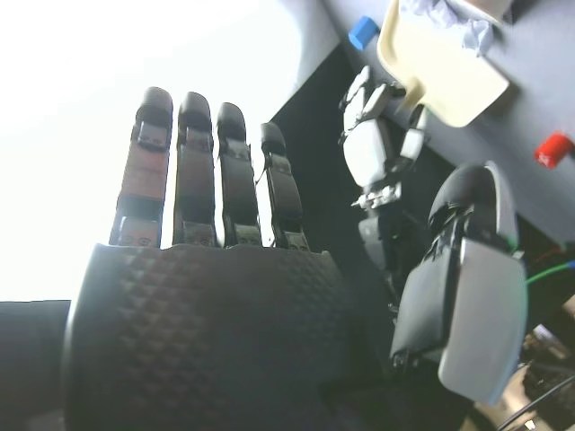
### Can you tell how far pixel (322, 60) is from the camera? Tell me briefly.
Roughly 63.2 cm from the viewpoint.

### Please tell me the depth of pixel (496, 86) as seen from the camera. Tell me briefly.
Looks like 36.7 cm.

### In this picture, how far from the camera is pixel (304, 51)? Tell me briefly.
About 59.6 cm from the camera.

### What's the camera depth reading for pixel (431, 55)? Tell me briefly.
Close to 41.5 cm.

